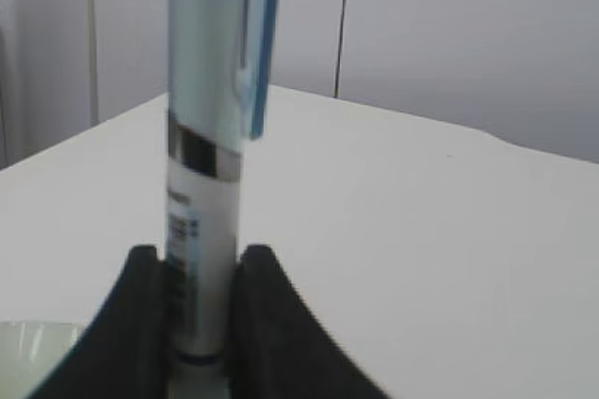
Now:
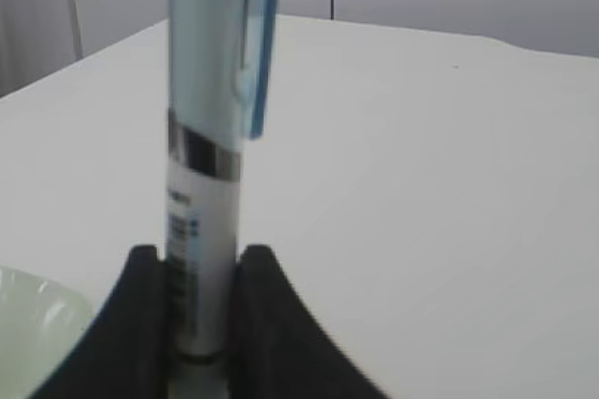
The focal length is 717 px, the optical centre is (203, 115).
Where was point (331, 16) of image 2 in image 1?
[335, 95]
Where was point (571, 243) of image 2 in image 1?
[549, 331]
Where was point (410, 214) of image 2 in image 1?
[412, 294]
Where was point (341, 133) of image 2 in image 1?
[350, 213]
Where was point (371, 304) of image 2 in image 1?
[381, 375]
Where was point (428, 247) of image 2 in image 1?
[428, 327]
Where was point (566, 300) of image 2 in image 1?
[543, 382]
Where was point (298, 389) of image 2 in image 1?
on the gripper
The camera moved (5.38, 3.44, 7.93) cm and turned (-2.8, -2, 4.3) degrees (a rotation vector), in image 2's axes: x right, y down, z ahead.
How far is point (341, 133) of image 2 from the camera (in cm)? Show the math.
Same point in image 1: (350, 213)
Lens distortion: small
Corrected for the turn = (350, 213) rotated by (2.8, 2, -4.3) degrees = (381, 166)
Shift in x = 381 - 341 = 40 px
Pixels from centre = 381 - 203 = 178 px
Depth = (focal length * move right - pixels from centre * move ahead) / shift = (717 * 5.38 - 178 * 7.93) / 40 = (3857.46 - 1411.54) / 40 = 2445.92 / 40 = 61.1 cm
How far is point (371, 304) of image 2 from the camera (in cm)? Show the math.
Same point in image 1: (381, 375)
Lens distortion: small
Corrected for the turn = (381, 375) rotated by (2.8, 2, -4.3) degrees = (422, 324)
Shift in x = 422 - 371 = 51 px
Pixels from centre = 422 - 203 = 219 px
Depth = (focal length * move right - pixels from centre * move ahead) / shift = (717 * 5.38 - 219 * 7.93) / 51 = (3857.46 - 1736.67) / 51 = 2120.79 / 51 = 41.6 cm
